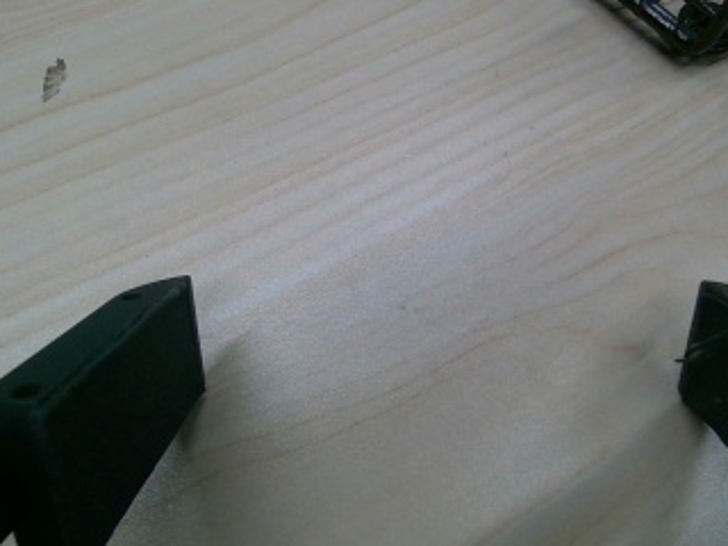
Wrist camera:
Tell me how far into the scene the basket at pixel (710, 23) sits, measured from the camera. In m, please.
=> 0.120
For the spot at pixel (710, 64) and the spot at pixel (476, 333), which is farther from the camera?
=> spot at pixel (710, 64)
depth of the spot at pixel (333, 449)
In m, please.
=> 0.093
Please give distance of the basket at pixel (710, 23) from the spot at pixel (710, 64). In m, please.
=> 0.013
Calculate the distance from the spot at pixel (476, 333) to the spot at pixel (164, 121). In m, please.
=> 0.096
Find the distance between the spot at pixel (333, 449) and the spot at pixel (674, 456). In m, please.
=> 0.063
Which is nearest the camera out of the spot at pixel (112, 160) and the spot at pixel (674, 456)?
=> spot at pixel (674, 456)
